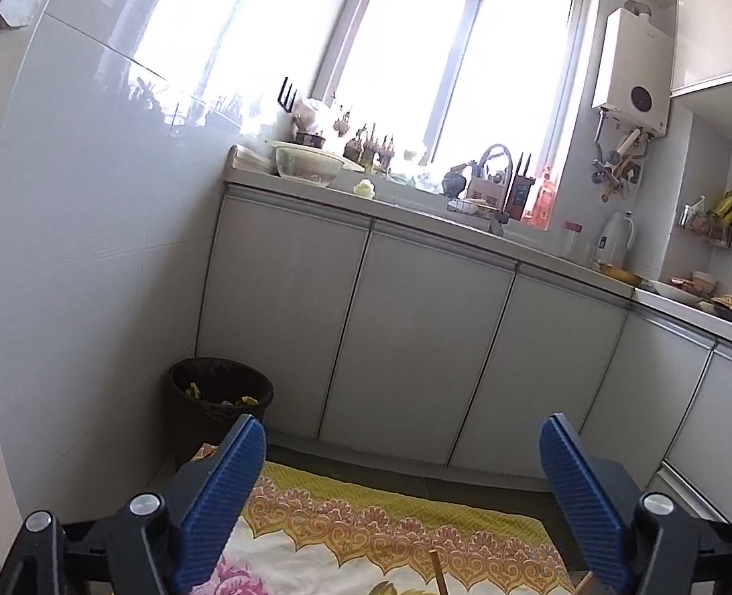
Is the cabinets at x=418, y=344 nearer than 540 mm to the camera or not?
no

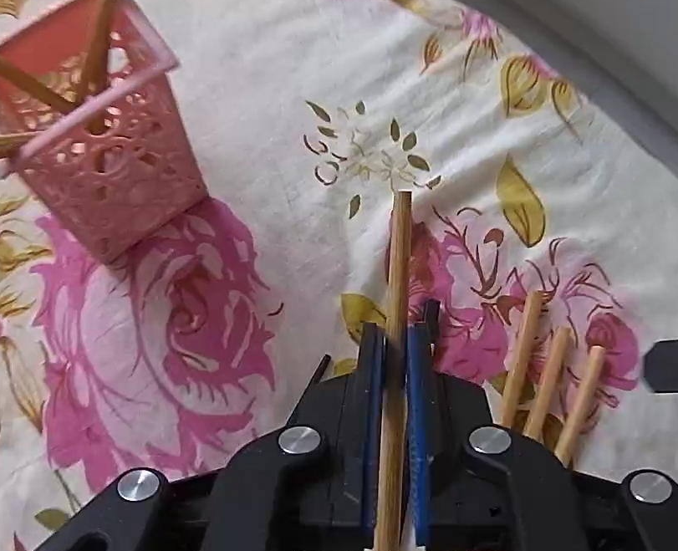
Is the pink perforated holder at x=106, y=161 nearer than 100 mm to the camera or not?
no

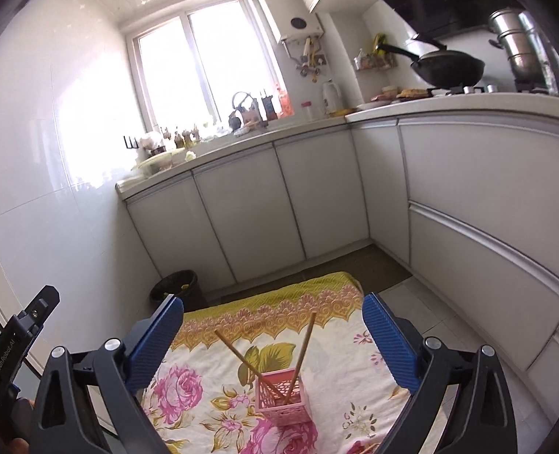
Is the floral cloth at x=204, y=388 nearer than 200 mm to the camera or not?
no

